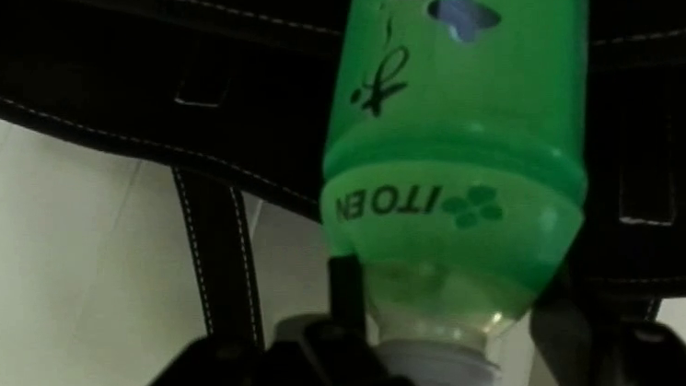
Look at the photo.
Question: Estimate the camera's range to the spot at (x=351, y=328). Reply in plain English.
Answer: The spot at (x=351, y=328) appears at a camera distance of 127 millimetres.

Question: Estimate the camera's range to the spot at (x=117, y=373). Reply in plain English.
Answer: The spot at (x=117, y=373) appears at a camera distance of 367 millimetres.

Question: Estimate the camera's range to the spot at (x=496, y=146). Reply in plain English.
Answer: The spot at (x=496, y=146) appears at a camera distance of 148 millimetres.

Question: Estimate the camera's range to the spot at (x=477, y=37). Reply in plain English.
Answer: The spot at (x=477, y=37) appears at a camera distance of 159 millimetres.

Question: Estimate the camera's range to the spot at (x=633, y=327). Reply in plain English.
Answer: The spot at (x=633, y=327) appears at a camera distance of 129 millimetres.

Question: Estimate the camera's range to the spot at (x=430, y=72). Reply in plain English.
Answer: The spot at (x=430, y=72) appears at a camera distance of 158 millimetres.

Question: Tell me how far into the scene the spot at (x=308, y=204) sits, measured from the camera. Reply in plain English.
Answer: The estimated depth of the spot at (x=308, y=204) from the camera is 319 millimetres.

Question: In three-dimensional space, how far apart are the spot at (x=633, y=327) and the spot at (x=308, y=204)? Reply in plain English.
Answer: The distance from the spot at (x=633, y=327) to the spot at (x=308, y=204) is 203 millimetres.

